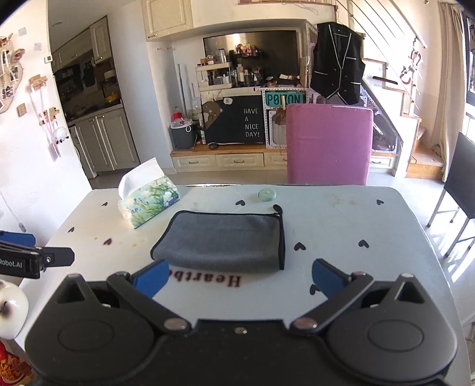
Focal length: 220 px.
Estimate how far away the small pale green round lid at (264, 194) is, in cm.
64.8
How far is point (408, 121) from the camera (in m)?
1.611
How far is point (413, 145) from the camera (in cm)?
174.9
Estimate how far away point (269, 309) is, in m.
0.377
